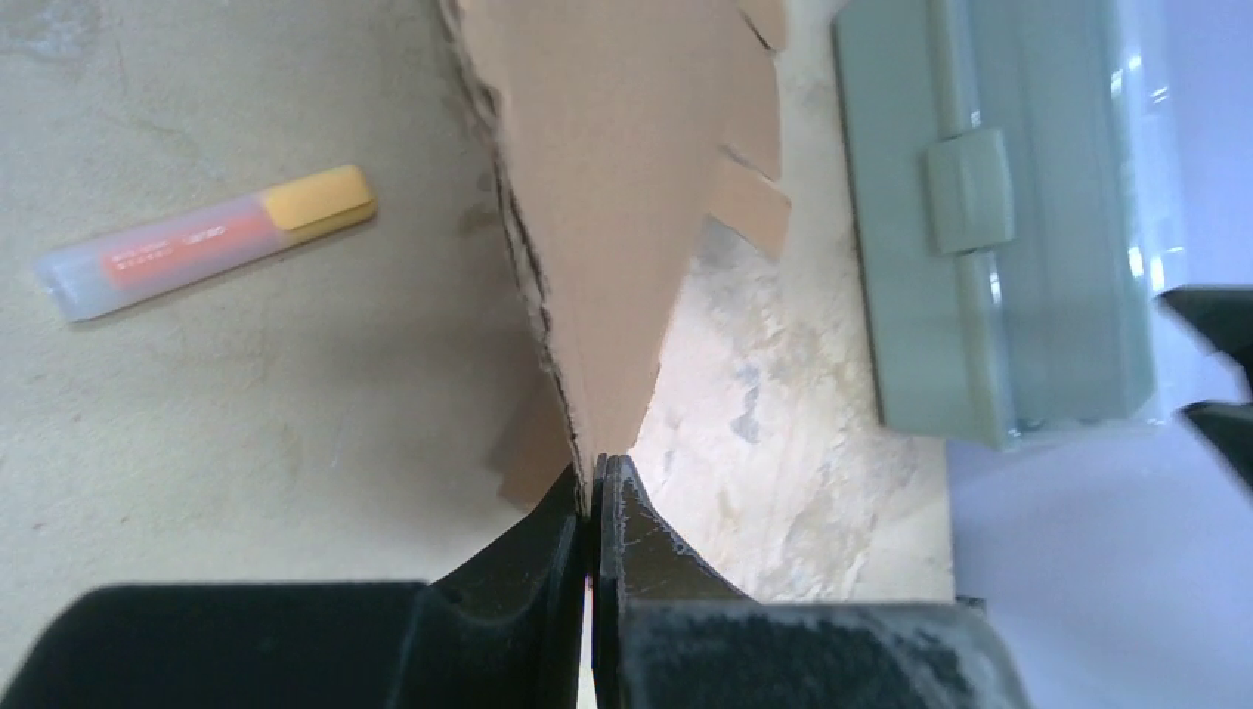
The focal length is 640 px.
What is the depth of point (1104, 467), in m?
0.645
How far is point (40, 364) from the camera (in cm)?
21.1
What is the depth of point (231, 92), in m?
0.254
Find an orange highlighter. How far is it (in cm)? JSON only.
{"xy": [102, 273], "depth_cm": 21.3}
